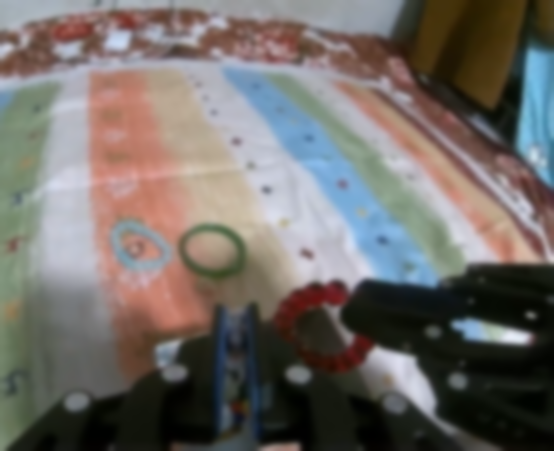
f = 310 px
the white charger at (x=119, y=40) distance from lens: 27 inches
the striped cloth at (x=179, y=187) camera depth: 15 inches
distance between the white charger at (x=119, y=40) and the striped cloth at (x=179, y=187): 25 inches
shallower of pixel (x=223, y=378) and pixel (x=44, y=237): Pixel (x=223, y=378)
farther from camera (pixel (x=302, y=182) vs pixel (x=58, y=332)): Pixel (x=302, y=182)
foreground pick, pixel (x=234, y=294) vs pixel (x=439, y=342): Pixel (x=439, y=342)
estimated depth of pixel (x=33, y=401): 7 inches
